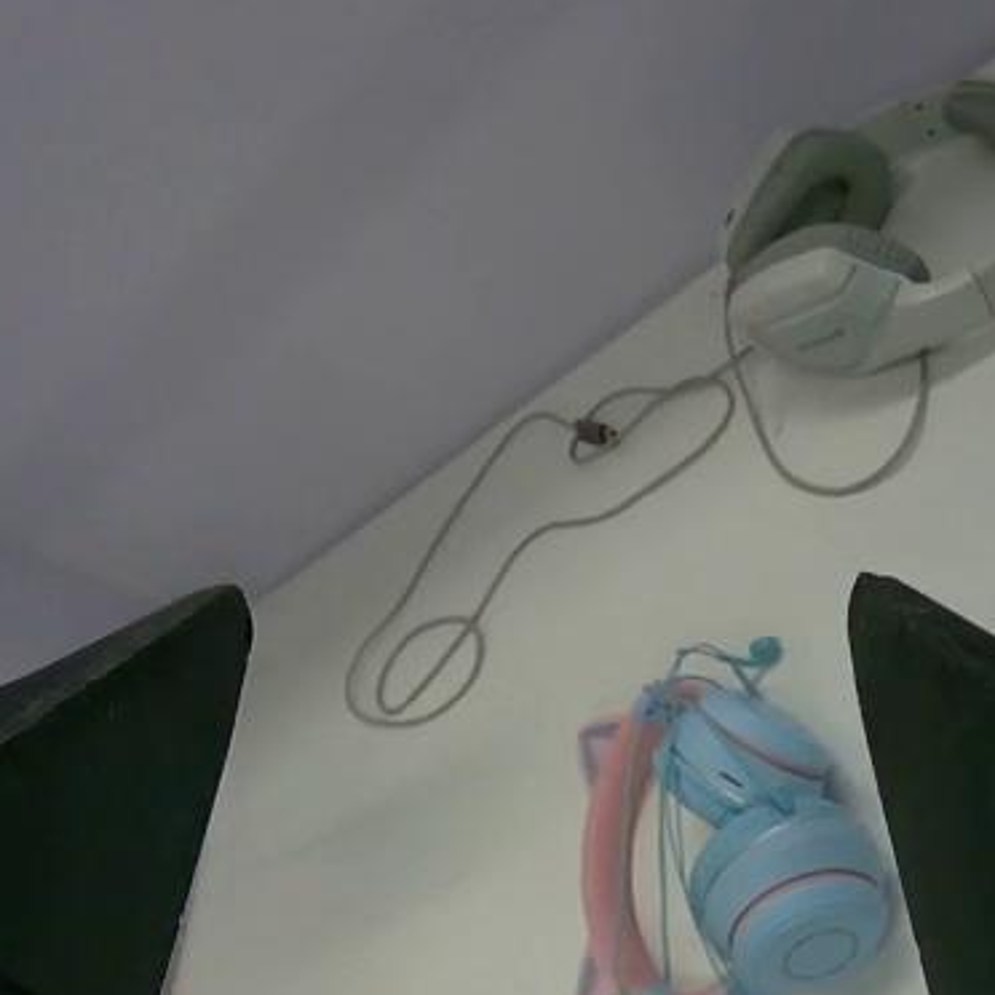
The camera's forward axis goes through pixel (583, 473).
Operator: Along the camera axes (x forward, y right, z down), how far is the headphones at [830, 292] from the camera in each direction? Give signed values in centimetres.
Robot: (57.2, 13.4, -9.7)
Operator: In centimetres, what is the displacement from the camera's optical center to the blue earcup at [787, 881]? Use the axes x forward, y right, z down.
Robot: (42.8, 8.3, 16.6)
